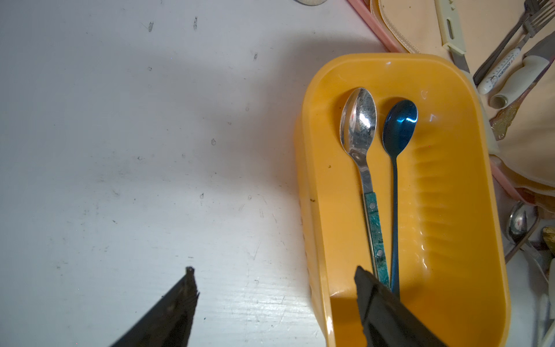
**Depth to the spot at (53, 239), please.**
0.157 m

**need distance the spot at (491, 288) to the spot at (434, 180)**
0.100 m

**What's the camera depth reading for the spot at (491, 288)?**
0.178 m

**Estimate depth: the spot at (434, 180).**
0.209 m

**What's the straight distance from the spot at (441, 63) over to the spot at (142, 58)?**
0.262 m

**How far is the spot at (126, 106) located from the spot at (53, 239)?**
0.118 m

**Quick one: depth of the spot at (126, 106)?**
0.174 m

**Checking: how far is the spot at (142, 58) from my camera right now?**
0.178 m

